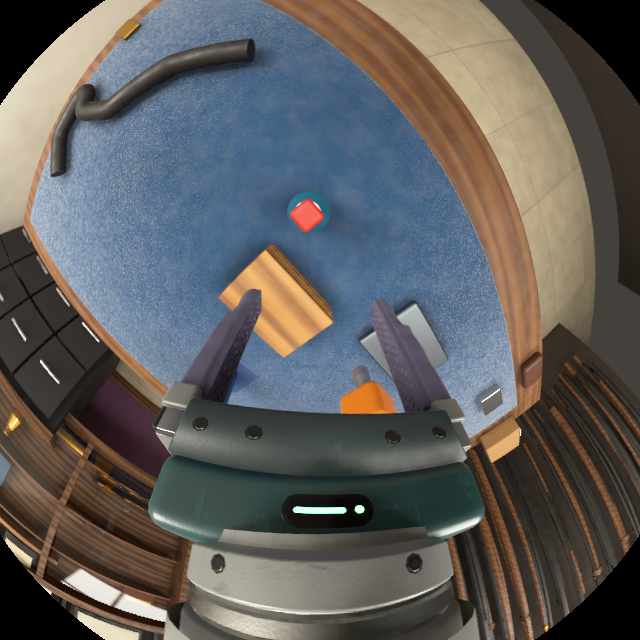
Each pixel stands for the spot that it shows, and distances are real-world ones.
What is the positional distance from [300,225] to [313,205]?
0.081 feet

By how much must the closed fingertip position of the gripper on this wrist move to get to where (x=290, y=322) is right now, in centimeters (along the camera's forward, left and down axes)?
(26.0, 5.3, 1.6)

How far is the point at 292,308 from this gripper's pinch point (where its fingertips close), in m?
0.251

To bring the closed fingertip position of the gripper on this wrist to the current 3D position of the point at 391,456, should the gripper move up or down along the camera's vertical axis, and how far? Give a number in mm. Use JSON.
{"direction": "down", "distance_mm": 46}

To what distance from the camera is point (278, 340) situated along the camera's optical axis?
447 millimetres

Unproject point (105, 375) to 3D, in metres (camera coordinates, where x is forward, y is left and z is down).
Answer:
(1.330, 1.815, 0.470)

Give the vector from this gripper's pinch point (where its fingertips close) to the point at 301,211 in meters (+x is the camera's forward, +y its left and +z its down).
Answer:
(0.047, 0.017, -0.097)

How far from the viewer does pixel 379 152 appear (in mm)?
341

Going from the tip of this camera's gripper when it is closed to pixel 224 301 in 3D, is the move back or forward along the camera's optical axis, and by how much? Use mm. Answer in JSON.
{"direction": "forward", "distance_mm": 236}

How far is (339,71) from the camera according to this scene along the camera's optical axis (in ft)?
0.831

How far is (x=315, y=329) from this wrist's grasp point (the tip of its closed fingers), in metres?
0.270

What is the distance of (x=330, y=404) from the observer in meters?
0.645

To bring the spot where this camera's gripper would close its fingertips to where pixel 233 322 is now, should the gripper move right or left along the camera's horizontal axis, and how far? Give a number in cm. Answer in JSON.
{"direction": "left", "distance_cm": 4.4}

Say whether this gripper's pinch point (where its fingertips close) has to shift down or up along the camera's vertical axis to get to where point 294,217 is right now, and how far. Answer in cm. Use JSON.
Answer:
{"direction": "up", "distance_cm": 9.2}

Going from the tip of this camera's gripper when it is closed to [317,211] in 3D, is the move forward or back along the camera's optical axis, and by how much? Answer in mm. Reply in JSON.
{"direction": "forward", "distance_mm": 48}

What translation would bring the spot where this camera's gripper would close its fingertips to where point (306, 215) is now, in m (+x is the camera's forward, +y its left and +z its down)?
(0.050, 0.012, -0.093)

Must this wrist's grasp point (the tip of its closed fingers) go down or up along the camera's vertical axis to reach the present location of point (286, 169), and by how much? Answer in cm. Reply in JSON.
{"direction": "up", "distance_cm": 26.1}

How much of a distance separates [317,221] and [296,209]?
0.081ft

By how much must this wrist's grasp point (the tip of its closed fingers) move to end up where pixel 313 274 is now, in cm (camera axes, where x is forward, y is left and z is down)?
(29.0, 1.1, -7.9)

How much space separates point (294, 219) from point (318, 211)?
2.6 cm
